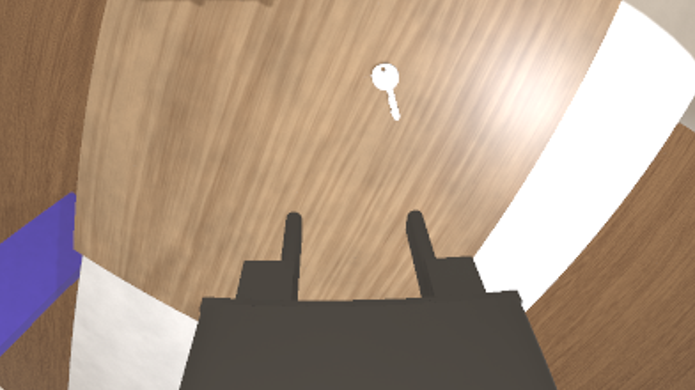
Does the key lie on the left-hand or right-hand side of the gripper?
Going by the photo, right.

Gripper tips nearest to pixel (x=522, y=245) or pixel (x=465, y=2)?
Pixel (x=465, y=2) sits closer.

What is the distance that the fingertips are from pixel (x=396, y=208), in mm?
Close to 256 mm.

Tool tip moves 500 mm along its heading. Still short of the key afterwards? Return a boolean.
false

